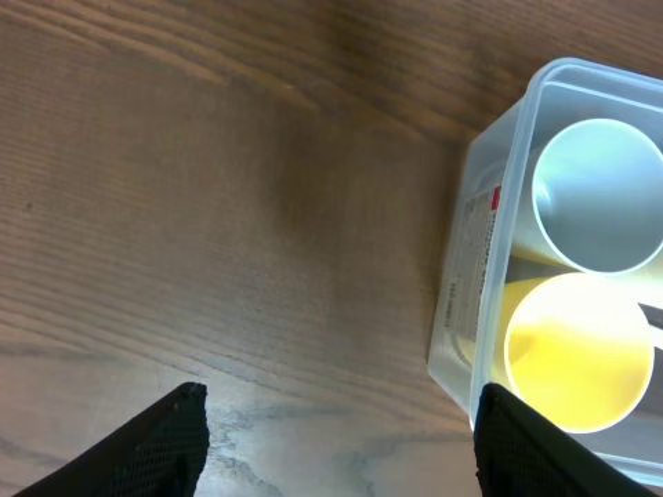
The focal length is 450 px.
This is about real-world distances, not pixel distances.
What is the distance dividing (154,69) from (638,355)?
314 millimetres

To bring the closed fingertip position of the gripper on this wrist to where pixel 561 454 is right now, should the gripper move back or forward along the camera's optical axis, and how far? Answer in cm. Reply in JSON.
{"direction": "back", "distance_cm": 3.2}

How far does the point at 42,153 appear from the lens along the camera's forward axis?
0.880ft

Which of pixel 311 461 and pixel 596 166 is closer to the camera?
pixel 596 166

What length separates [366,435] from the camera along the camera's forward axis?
0.939 feet

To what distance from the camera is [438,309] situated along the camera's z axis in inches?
11.35

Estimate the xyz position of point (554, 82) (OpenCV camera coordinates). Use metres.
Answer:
(0.105, -0.079, 0.210)

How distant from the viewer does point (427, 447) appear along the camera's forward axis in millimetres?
291

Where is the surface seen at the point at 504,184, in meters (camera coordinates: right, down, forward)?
(0.079, -0.029, 0.202)

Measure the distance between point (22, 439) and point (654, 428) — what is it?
408 millimetres

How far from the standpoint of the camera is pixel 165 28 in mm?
280

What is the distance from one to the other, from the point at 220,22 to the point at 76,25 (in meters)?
0.09

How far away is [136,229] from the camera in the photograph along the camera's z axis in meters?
0.27

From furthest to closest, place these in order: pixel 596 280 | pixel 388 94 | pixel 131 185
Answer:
pixel 388 94
pixel 131 185
pixel 596 280

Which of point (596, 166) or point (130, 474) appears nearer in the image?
point (130, 474)

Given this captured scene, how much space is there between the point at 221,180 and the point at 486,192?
6.21 inches

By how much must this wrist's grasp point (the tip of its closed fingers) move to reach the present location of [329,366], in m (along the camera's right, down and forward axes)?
(-0.001, 0.041, 0.190)

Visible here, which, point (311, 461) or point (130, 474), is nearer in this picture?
point (130, 474)

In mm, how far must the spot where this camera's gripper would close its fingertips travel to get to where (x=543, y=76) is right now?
184

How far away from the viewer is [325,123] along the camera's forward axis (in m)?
0.29

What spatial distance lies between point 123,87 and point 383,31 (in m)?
0.17

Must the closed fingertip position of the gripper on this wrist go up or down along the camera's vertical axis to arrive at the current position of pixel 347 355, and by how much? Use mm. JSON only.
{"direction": "down", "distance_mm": 34}

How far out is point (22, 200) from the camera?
0.873 feet

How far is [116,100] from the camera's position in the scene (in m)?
0.28

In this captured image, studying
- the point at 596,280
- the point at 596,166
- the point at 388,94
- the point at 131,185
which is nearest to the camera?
the point at 596,280

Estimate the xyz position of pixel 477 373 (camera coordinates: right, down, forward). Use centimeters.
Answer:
(6.4, 5.5, 19.6)

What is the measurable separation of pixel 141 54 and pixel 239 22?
2.53 inches
